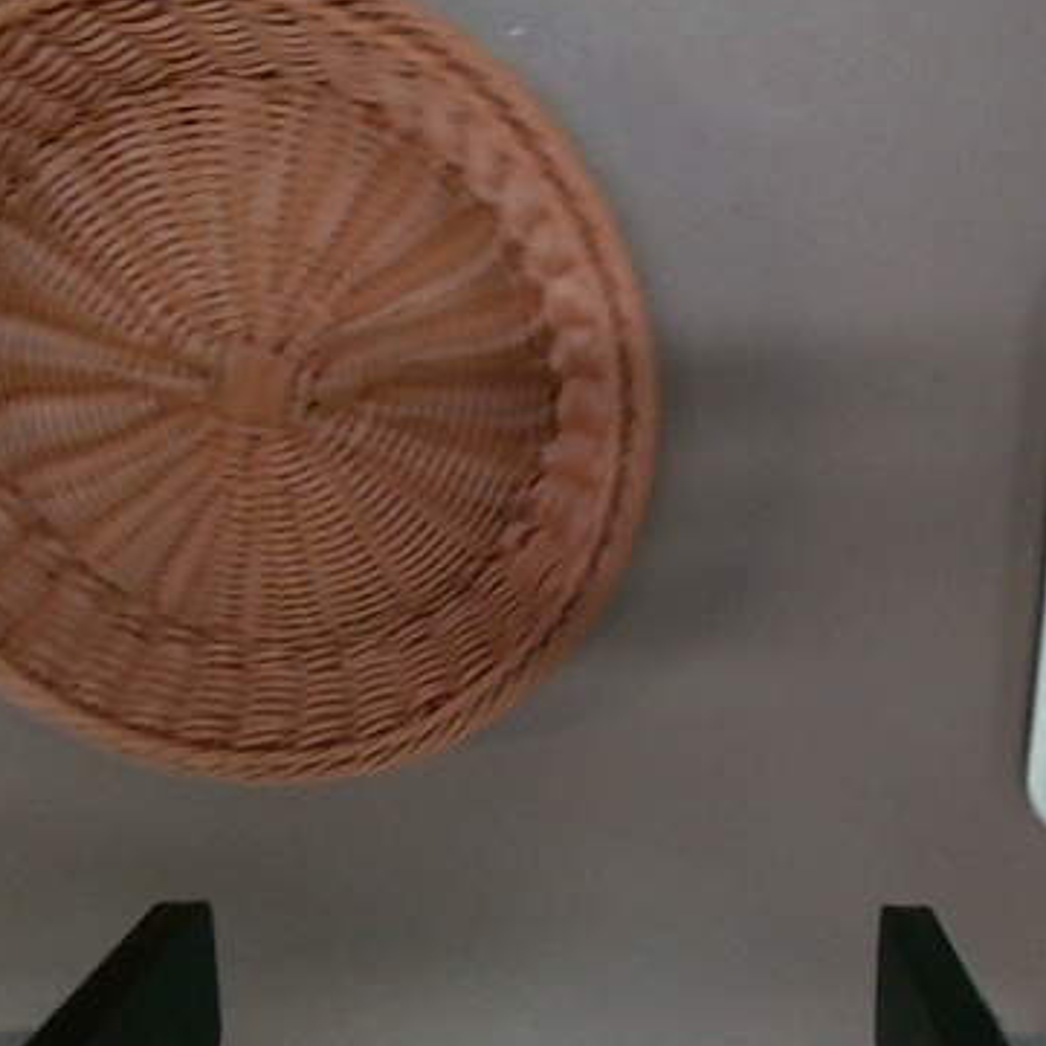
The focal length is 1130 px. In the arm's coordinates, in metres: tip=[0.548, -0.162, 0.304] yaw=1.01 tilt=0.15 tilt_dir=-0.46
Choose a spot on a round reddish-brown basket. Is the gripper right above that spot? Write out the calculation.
Round reddish-brown basket: pixel (221, 325)
Going straight down, the gripper lands at: (590, 488)
Offset right in the picture: about -0.138 m
Offset up in the picture: about 0.054 m
Picture right, in the arm's axes = (cos(yaw), sin(yaw)) = (cos(1.01), sin(1.01)) = (0.532, 0.847)
Picture up, in the arm's axes = (-sin(yaw), cos(yaw)) = (-0.847, 0.532)
Move = offset right * picture right + offset up * picture up = -0.138 * (0.532, 0.847) + 0.054 * (-0.847, 0.532) = (-0.119, -0.088) m
Target = tip + move = (0.548, -0.162) + (-0.119, -0.088) = (0.429, -0.250) m
Length of the move = sqrt((-0.119)^2 + (-0.088)^2) = 0.148 m
Lined up (within 0.02 m)? 0.148 >= 0.02, so no
